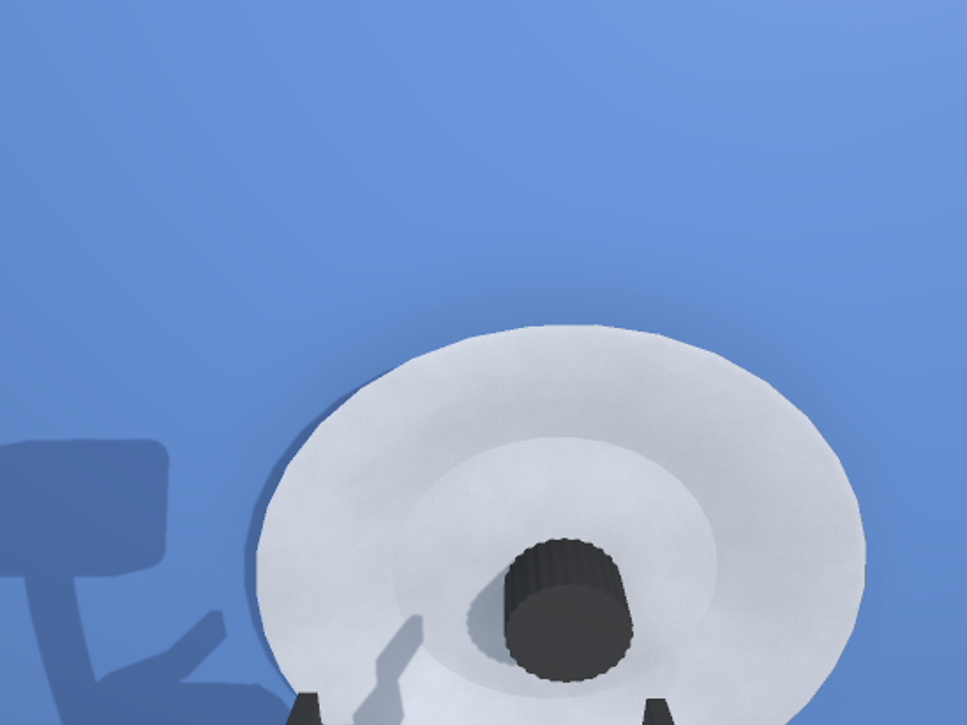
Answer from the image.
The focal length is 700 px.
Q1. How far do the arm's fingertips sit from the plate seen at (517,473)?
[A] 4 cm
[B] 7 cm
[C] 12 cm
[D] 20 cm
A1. C

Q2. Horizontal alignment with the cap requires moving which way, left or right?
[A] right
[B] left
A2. A

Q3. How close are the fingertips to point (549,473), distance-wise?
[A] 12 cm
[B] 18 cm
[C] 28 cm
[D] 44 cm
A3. A

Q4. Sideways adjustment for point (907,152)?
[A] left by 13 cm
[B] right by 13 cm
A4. B

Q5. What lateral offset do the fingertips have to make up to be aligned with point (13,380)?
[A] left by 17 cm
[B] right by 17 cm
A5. A

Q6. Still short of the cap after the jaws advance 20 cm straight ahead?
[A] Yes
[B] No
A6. B

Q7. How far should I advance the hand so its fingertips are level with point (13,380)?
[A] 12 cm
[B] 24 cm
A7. A

